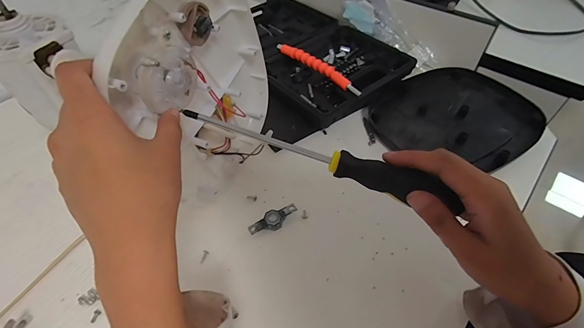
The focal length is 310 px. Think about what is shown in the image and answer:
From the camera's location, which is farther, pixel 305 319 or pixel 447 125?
pixel 447 125

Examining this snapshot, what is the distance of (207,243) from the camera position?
336mm

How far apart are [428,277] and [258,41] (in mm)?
305

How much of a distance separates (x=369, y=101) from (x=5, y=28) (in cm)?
45.7

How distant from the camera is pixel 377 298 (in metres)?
0.301

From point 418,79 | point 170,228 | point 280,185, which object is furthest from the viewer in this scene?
point 418,79

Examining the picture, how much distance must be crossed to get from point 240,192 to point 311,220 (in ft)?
0.305

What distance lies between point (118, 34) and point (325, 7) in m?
0.470

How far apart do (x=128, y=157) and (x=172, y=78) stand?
89 millimetres

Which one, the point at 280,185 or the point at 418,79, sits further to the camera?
the point at 418,79

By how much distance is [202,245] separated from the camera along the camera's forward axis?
33.4 cm

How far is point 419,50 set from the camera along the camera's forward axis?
51.7 cm

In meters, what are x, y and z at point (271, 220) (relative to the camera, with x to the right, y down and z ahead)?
(-0.023, 0.063, 0.343)

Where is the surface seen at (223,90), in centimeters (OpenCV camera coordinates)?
(-7.6, -8.2, 34.5)

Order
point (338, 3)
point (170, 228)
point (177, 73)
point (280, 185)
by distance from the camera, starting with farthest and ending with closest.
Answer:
point (338, 3), point (280, 185), point (177, 73), point (170, 228)

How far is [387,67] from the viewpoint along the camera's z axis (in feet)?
1.610

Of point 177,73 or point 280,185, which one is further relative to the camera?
point 280,185

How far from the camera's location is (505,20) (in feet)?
1.921

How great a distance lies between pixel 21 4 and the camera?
462mm

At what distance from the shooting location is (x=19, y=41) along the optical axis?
0.363m

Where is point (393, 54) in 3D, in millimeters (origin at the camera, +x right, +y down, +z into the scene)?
(166, -180, 511)

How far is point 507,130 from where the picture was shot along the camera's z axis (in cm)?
42.7

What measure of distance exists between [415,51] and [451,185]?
1.258 ft
